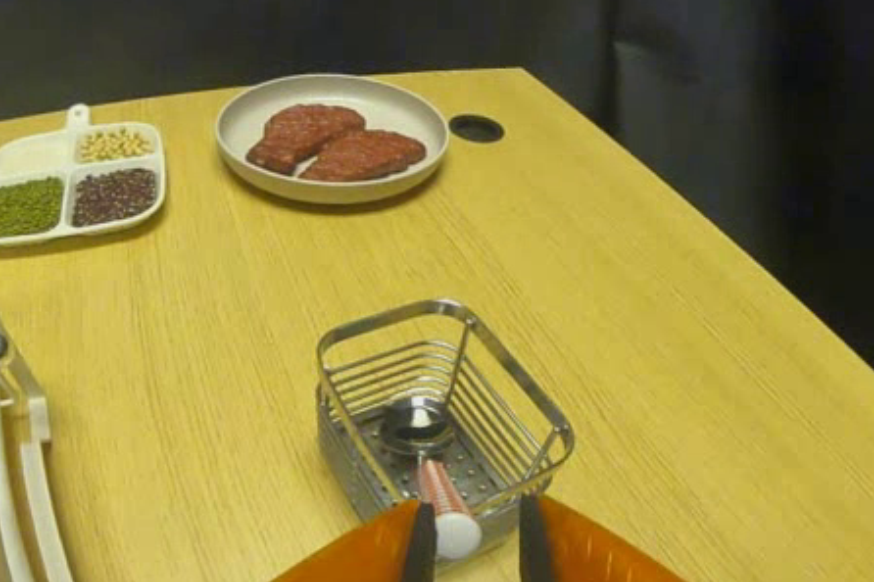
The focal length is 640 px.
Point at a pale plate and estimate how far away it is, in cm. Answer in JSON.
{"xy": [394, 108], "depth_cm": 59.6}
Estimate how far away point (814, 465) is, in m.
0.330
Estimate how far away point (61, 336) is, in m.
0.327
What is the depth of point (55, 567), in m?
0.196
